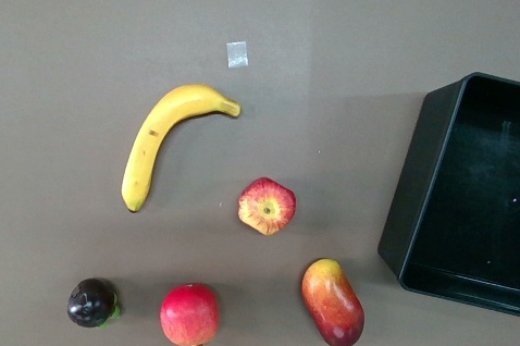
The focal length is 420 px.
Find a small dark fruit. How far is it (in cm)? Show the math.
Pixel: (93, 300)
Edges: (67, 306), (118, 298)
Apparent size = sqrt((118 - 67)^2 + (306 - 298)^2) = 52 px
Physical size ≈ 6.4 cm
Depth = focal length * physical size / apparent size = 420 * 6.4 / 52 = 51.7 cm
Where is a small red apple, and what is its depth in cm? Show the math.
Pixel: (267, 202)
Edges: (242, 191), (290, 220)
Apparent size = sqrt((290 - 242)^2 + (220 - 191)^2) = 56 px
Physical size ≈ 6.5 cm
Depth = focal length * physical size / apparent size = 420 * 6.5 / 56 = 48.8 cm
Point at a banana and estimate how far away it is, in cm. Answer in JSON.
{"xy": [187, 101], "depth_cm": 50.2}
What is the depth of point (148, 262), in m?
0.57
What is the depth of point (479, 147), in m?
0.53
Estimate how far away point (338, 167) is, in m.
0.54
